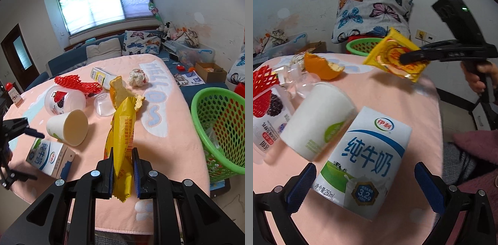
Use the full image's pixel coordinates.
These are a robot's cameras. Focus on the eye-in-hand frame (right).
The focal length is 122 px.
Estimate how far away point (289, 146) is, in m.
0.11
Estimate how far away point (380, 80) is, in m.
0.24
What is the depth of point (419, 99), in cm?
21.8
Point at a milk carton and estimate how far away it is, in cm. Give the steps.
Pixel: (365, 163)
Endpoints: (336, 146), (395, 176)
Size in the image = √((395 − 336)² + (176 − 146)²) = 66 px
True size ≈ 6.3 cm
Distance from the camera = focal length × true size / size in the image = 122 × 6.3 / 66 = 11.6 cm
